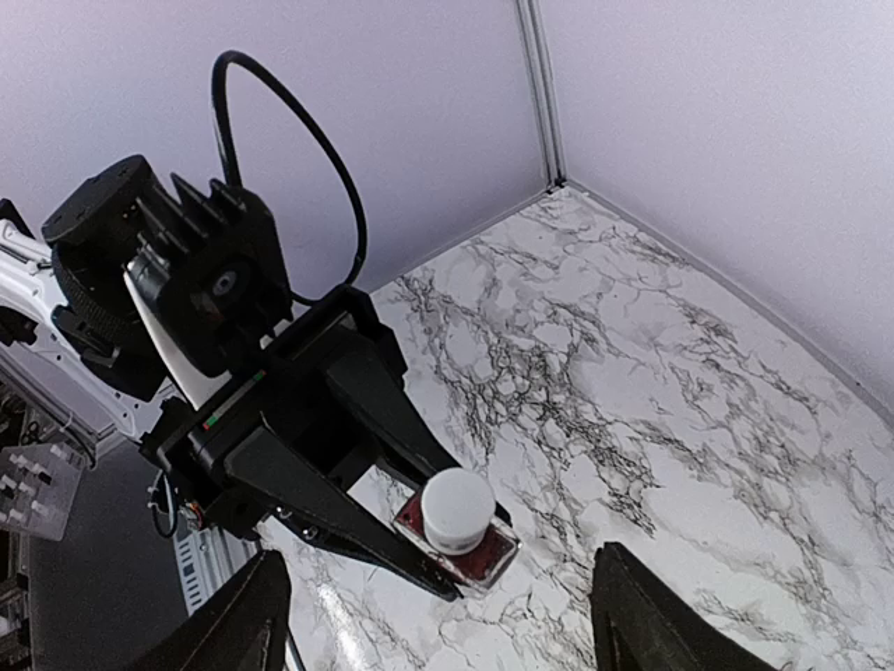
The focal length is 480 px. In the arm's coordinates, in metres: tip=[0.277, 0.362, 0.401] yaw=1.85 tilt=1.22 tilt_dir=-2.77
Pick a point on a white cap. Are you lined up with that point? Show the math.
White cap: pixel (457, 496)
Going straight down, the gripper lands at: (543, 662)
Offset right in the picture ≈ 0.005 m (as if seen from straight overhead; perspective puts the point's pixel left of the landing spot)
Offset up in the picture ≈ 0.017 m
Picture right, in the arm's axes = (cos(yaw), sin(yaw)) = (cos(1.85), sin(1.85)) = (-0.276, 0.961)
Picture up, in the arm's axes = (-sin(yaw), cos(yaw)) = (-0.961, -0.276)
Move = offset right × picture right + offset up × picture up = 0.005 × (-0.276, 0.961) + 0.017 × (-0.961, -0.276) = (-0.018, 0.000) m
New position = tip + move = (0.277, 0.362) + (-0.018, 0.000) = (0.259, 0.362) m
Distance to move = √((-0.018)² + 0.000²) = 0.018 m
Lined up (within 0.02 m)? 0.018 < 0.02, so yes
